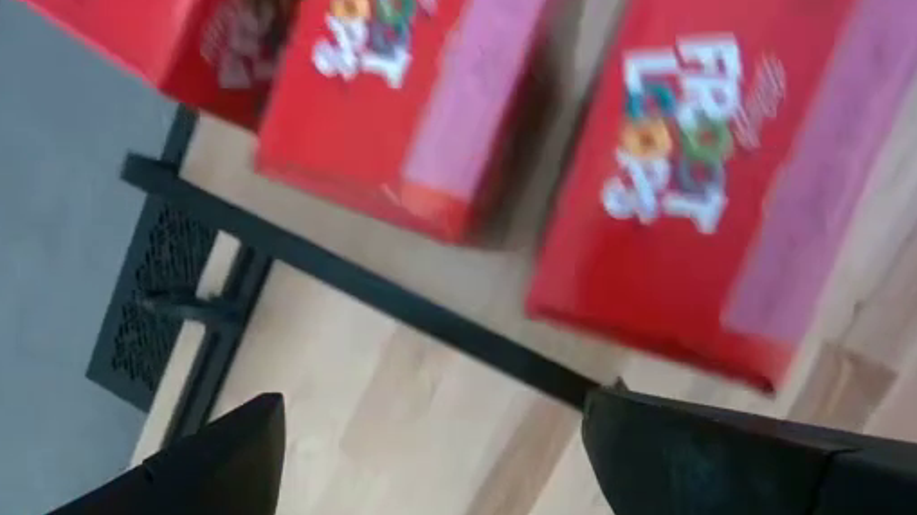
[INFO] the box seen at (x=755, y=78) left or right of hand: Right.
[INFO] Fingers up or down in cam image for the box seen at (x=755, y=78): Up.
